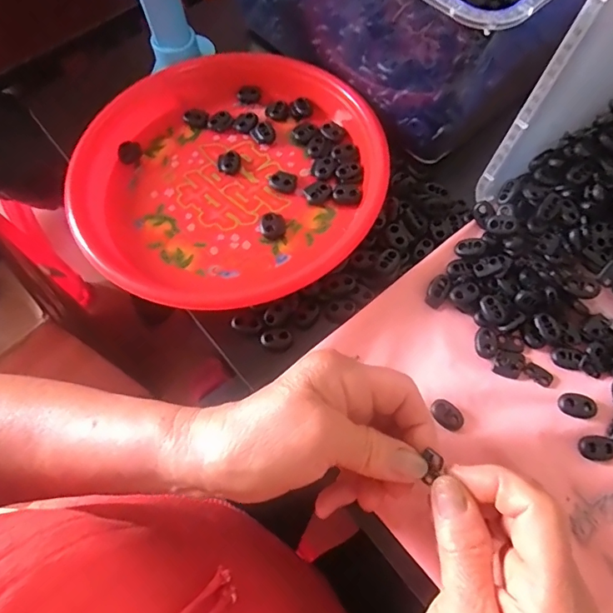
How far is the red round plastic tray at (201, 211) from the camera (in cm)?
35.7
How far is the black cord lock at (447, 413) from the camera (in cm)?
29.9
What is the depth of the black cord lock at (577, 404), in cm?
29.5
